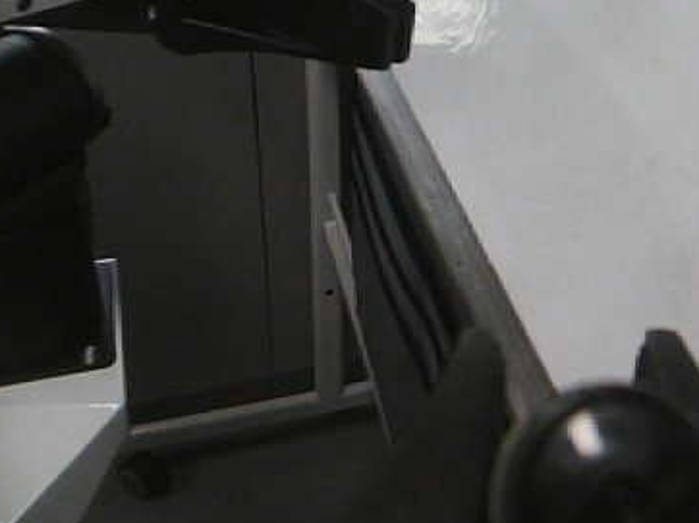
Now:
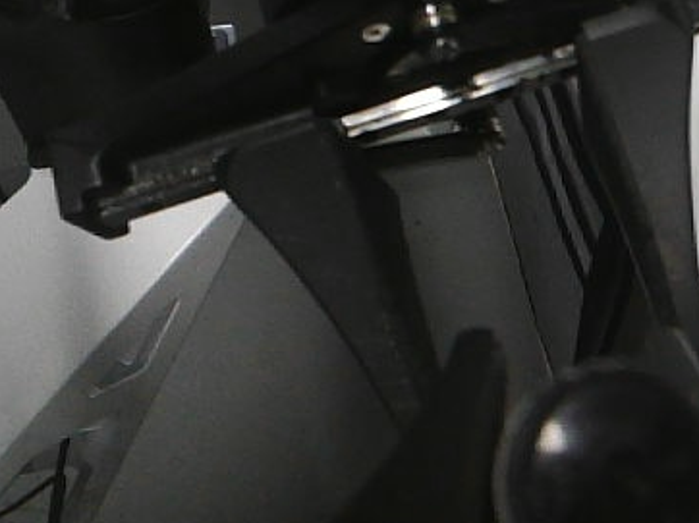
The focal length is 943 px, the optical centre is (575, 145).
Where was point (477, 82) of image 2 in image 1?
moved
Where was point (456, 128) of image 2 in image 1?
moved
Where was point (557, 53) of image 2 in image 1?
moved
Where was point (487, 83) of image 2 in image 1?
moved
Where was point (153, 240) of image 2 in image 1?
[20, 470]
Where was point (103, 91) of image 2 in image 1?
out of view
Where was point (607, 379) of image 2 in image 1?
on the gripper
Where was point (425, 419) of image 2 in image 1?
on the gripper
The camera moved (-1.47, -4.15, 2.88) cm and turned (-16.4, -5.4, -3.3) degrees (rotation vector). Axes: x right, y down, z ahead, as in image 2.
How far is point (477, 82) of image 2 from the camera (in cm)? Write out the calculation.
In image 1: it moved, so can't triangulate
Depth by eye ≈ 20.1 cm
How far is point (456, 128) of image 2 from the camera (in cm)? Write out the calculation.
In image 1: it moved, so can't triangulate
Depth by eye ≈ 21.3 cm
